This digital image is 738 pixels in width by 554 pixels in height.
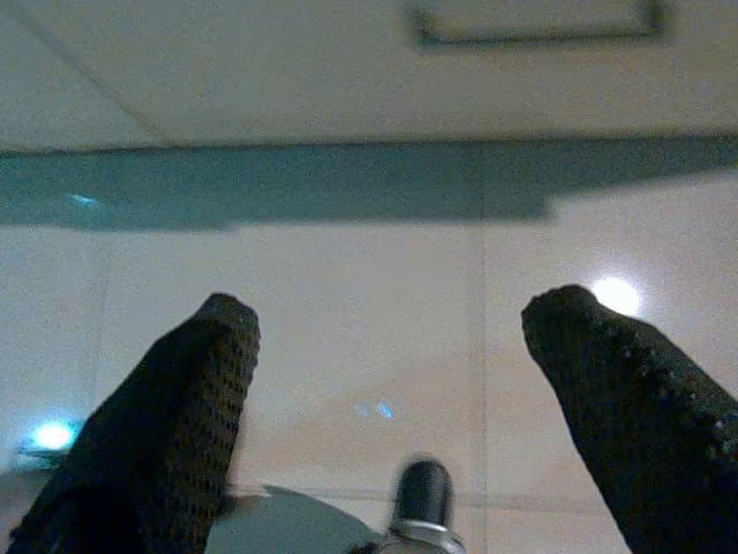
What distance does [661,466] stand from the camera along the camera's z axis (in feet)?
0.21

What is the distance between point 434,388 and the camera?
2.070ft

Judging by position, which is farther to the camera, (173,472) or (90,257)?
(90,257)

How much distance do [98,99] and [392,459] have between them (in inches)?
22.42

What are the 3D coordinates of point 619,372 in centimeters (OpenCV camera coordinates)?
(3.9, 1.5, 7.1)

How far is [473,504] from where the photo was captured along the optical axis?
60.0 cm

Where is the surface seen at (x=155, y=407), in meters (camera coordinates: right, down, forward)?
(-0.029, 0.019, 0.064)

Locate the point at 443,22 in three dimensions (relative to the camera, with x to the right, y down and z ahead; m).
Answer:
(0.064, -0.211, 0.394)

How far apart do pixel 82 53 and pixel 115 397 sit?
50.2cm

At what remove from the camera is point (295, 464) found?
63.2 cm

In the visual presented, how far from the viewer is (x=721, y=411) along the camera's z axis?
0.06m

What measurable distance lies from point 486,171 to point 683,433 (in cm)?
66.1

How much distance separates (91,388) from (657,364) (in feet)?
2.59

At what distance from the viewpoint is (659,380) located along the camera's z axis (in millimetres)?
65

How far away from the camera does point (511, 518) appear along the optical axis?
593 mm

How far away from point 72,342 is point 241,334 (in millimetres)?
766

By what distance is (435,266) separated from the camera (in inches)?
26.20

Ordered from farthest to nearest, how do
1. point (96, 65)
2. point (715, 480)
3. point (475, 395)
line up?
point (475, 395) → point (96, 65) → point (715, 480)

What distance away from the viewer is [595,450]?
0.08 m

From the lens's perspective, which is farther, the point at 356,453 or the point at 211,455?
the point at 356,453

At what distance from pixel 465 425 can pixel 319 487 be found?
0.692 ft

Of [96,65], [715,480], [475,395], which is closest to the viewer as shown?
[715,480]

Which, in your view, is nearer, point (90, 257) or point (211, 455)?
point (211, 455)
